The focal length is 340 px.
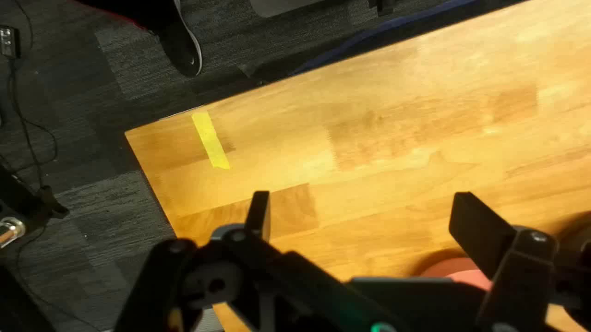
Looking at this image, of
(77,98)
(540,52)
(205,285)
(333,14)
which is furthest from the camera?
(77,98)

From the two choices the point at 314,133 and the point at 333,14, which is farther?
the point at 333,14

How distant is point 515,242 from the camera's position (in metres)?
0.112

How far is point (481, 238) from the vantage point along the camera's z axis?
13.4cm

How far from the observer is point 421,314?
8.4 cm

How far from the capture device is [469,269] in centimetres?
47.9

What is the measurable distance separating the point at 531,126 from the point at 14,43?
162.8 cm

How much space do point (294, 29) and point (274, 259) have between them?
4.021 ft

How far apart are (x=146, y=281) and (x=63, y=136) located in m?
1.598

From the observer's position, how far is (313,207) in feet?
1.675

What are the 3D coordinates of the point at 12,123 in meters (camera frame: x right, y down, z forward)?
(-1.161, -0.179, 1.383)

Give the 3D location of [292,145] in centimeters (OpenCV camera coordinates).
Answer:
(-0.7, -3.2, 48.0)

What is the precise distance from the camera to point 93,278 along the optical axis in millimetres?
1630

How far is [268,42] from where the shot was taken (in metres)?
1.224

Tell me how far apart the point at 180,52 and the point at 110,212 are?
78.7 centimetres

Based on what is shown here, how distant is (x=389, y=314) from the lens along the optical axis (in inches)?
2.88

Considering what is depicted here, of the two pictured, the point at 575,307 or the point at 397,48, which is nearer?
the point at 575,307

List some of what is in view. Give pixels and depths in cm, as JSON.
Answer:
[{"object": "pink bowl", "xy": [471, 276], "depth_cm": 50.3}, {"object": "yellow tape strip", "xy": [210, 140], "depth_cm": 48.5}]
